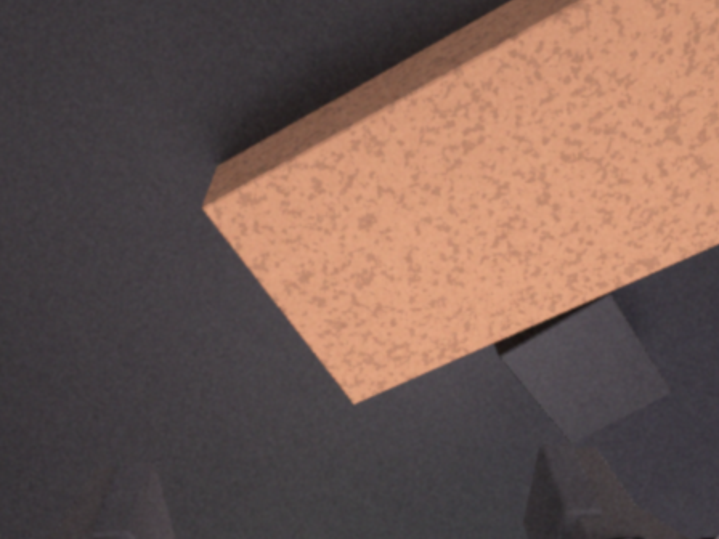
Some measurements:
The camera sees the box seen at column 503, row 175 at a depth of 19.6 centimeters.
The camera depth at the spot at column 283, row 356 is 27.9 centimeters.
The camera is separated from the spot at column 89, row 148 by 22.1 centimeters.
From the viewpoint of this photo, the block seen at column 584, row 366 is 24.7 centimeters away.
The spot at column 97, row 29 and the spot at column 132, row 226 differ in depth, and the closer of them is the spot at column 97, row 29.
Between the spot at column 89, row 148 and the spot at column 283, row 356, the distance is 12.1 centimeters.
From the viewpoint of this photo, the spot at column 432, row 103 is 18.2 centimeters away.
